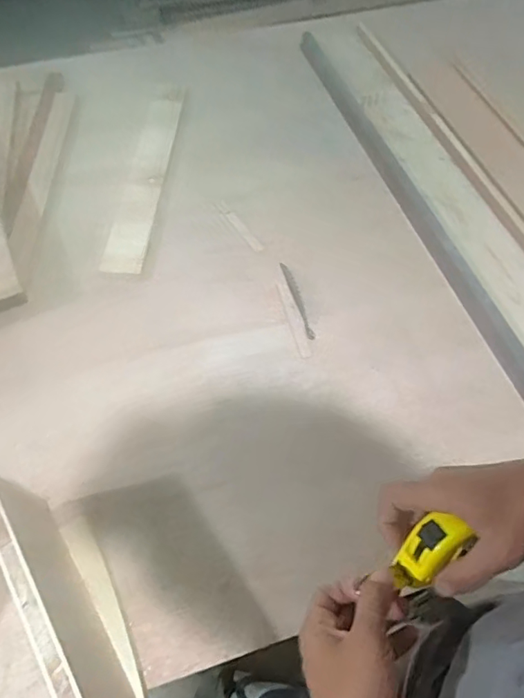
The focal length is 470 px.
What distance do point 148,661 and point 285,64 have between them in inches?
48.02

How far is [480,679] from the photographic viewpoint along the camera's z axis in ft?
0.996

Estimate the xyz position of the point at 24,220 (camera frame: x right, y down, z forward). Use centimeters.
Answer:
(-42.0, -22.8, 82.4)

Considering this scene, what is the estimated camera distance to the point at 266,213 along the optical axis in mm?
861

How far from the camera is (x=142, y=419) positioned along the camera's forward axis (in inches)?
25.34

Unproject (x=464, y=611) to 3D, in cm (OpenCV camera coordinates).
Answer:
(17.0, 22.1, 39.1)

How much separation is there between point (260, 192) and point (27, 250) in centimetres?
42.9

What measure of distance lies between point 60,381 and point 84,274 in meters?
0.199

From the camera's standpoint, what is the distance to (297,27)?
1.236 metres

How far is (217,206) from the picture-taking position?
0.868m

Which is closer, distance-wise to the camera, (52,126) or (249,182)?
(249,182)

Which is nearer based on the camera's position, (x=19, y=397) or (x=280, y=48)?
(x=19, y=397)

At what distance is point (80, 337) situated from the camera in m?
0.711

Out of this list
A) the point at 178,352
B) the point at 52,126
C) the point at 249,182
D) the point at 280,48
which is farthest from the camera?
the point at 280,48

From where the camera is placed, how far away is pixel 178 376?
0.684 m

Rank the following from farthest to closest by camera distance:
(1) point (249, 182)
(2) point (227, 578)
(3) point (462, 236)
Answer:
1. (1) point (249, 182)
2. (3) point (462, 236)
3. (2) point (227, 578)

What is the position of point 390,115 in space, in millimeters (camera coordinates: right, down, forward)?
(278, -505, 1008)

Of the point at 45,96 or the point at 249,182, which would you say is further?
the point at 45,96

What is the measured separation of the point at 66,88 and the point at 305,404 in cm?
98.9

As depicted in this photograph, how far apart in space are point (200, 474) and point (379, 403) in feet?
0.874

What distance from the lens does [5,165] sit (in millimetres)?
879

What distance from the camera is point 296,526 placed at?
0.584 metres

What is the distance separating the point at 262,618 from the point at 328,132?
0.946m
